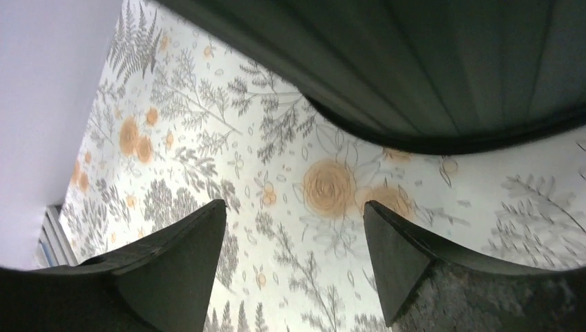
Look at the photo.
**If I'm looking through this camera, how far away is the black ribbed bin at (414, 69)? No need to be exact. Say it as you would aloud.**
seventy-eight millimetres

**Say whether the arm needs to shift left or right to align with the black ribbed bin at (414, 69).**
right

